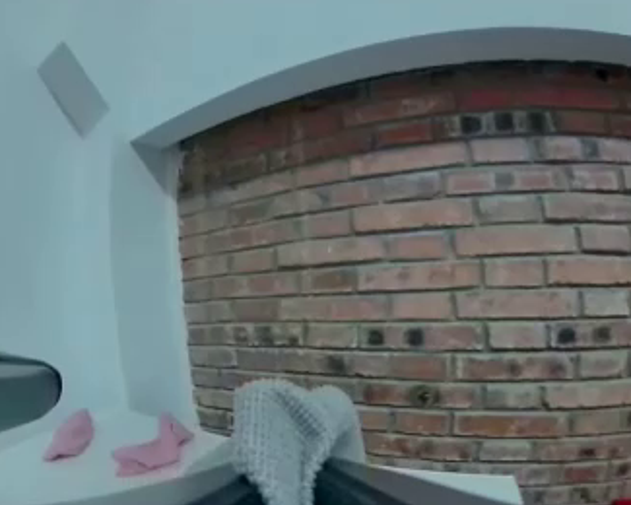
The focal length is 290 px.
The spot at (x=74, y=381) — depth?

about 52.2 centimeters

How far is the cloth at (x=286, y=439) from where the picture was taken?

about 7.9 centimeters

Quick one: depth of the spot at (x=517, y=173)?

about 51.3 centimeters

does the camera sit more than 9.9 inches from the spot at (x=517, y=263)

yes

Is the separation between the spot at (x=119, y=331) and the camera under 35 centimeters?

no

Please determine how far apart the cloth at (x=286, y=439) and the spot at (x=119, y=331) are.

about 67.4 centimeters

